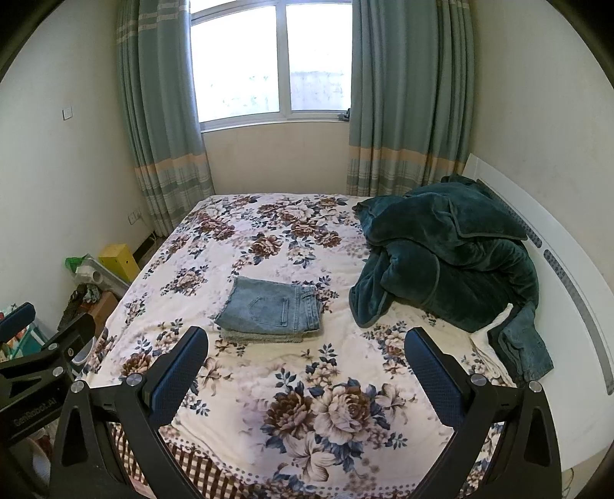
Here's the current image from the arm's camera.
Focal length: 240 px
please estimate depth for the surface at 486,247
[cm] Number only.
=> 75.3
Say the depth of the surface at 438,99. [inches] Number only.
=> 46.0
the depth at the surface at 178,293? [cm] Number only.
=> 100.6
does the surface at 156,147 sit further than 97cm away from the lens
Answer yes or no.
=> yes
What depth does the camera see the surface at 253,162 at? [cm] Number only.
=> 181.2
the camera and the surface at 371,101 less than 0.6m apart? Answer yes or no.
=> no
